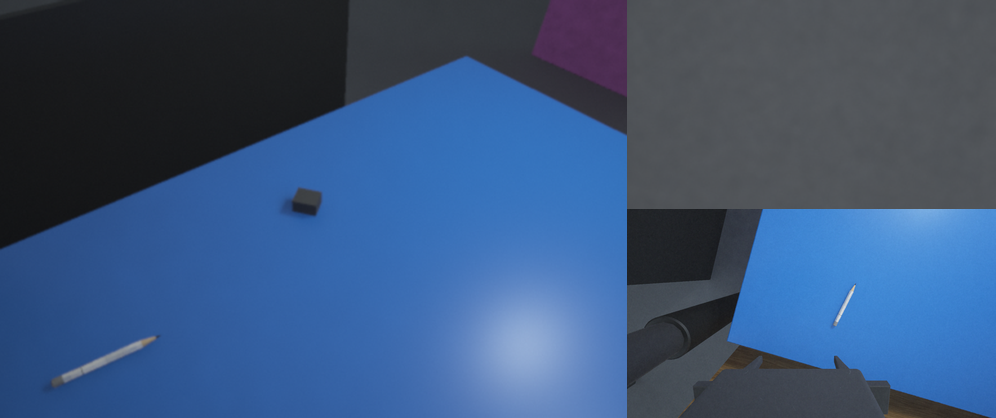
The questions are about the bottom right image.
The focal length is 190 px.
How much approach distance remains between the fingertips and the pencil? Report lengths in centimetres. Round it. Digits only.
24
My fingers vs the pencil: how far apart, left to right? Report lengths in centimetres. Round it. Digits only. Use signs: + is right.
8
